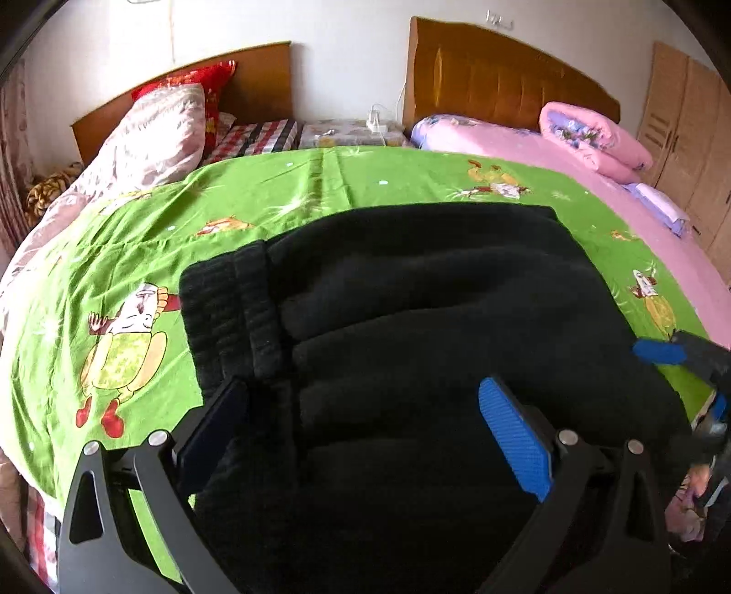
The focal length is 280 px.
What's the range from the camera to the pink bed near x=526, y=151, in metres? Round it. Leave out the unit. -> 0.89
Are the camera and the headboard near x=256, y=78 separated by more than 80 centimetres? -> Yes
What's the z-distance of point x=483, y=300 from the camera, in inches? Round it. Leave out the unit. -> 6
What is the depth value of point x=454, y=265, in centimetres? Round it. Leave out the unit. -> 15
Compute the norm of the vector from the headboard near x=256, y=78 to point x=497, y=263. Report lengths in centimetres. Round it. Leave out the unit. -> 152
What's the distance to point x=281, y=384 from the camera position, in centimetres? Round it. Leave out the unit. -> 11
